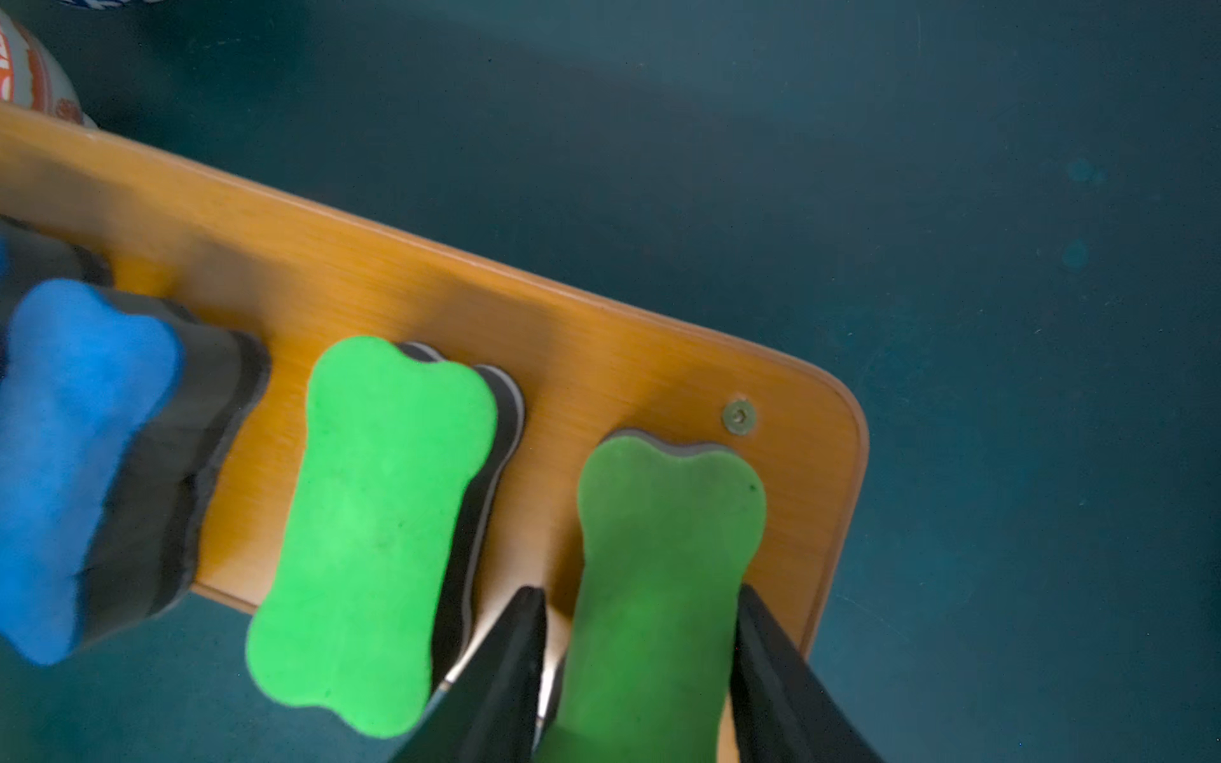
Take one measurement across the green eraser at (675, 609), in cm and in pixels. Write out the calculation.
Actual size ≈ 2.9 cm
Edge pixels: (578, 595), (735, 618)
Apparent size = sqrt((735 - 578)^2 + (618 - 595)^2) = 159 px
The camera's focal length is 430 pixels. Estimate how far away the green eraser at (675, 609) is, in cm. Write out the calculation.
Depth = focal length * actual size / apparent size = 430 * 2.9 / 159 = 7.8 cm
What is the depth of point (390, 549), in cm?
8.4
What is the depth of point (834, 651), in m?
0.239
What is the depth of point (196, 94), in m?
0.267
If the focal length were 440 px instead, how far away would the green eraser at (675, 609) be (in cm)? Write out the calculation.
Depth = focal length * actual size / apparent size = 440 * 2.9 / 159 = 8.0 cm
